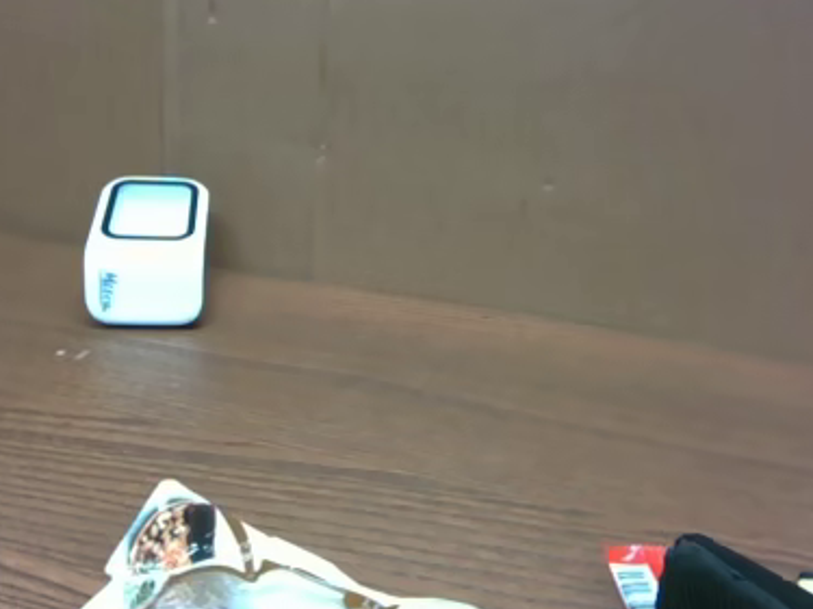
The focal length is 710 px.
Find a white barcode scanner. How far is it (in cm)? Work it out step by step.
Location: (146, 243)
Opposite edges: (85, 252), (204, 252)
Apparent size = 204 - 85 = 119 px
True size: about 8.8 cm
Distance = focal length * true size / apparent size = 710 * 8.8 / 119 = 52.5 cm
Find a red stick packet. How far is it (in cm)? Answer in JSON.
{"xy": [631, 560], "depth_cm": 29.9}
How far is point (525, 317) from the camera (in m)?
0.604
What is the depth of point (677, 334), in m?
0.582
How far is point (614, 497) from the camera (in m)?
0.395
